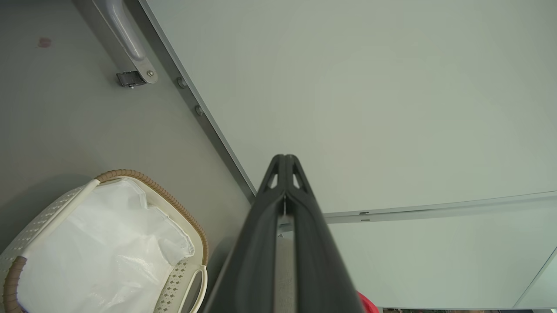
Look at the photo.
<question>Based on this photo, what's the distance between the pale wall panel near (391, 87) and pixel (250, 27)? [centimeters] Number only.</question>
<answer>38.0</answer>
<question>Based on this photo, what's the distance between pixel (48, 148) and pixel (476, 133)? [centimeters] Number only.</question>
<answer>96.9</answer>
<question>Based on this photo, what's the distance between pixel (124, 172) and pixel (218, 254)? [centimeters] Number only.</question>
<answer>49.4</answer>
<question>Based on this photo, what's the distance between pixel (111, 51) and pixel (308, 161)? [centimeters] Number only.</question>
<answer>62.3</answer>
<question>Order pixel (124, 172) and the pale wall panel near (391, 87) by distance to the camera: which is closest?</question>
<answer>pixel (124, 172)</answer>
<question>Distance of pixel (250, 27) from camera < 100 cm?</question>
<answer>Yes</answer>
